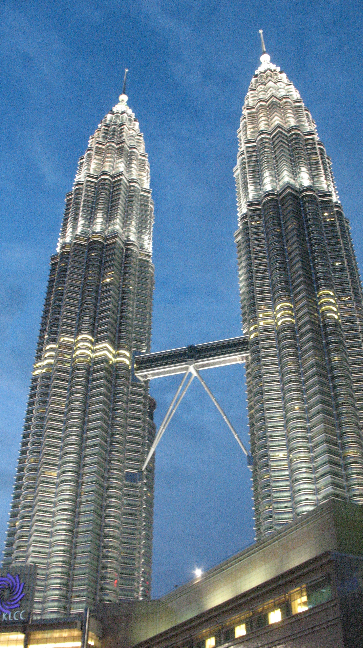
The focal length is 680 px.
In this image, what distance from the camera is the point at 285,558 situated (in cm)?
7738

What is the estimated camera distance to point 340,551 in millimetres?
70000

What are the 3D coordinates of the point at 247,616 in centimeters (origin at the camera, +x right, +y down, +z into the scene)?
(655, 2897, 6775)

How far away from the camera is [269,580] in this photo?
64.4m

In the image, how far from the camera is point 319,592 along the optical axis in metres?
59.1

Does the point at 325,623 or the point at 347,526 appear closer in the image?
the point at 325,623

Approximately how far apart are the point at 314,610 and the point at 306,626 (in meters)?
1.83

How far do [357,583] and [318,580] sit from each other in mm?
3336

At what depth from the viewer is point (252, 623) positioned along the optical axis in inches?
2630

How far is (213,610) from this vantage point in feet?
239

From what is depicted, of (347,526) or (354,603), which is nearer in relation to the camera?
(354,603)

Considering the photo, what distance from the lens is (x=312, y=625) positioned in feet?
193

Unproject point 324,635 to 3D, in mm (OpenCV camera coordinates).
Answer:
(11997, 26132, 57375)

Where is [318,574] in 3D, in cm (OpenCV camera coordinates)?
(1196, 2185, 5975)

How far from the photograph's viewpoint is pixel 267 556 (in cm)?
7975

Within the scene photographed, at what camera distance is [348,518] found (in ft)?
238

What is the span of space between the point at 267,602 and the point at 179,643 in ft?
59.2

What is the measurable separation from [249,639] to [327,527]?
554 inches

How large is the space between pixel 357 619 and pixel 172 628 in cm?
2925

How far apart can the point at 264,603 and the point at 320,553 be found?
23.7ft
